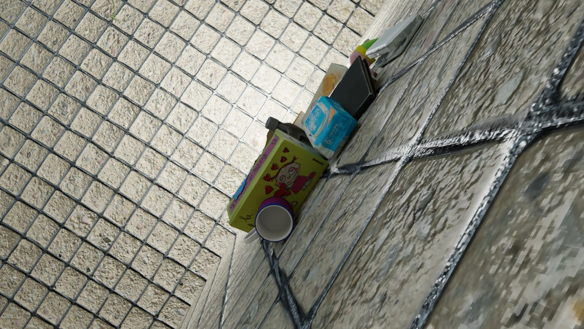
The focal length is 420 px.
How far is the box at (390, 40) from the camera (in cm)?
93.8
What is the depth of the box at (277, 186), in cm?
89.9
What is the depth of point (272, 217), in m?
0.79
